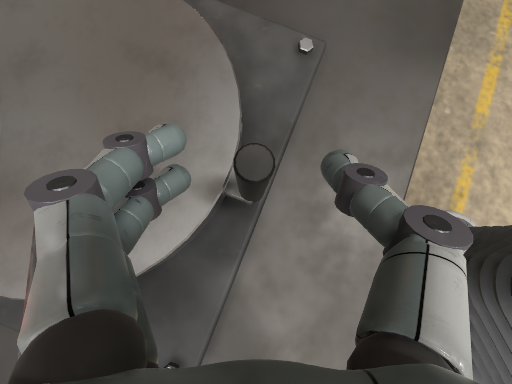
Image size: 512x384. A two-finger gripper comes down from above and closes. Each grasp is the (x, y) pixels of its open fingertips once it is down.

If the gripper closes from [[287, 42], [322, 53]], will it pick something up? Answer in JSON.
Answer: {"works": true}

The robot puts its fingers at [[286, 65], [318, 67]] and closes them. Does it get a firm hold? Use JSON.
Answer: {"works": false, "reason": "misses"}

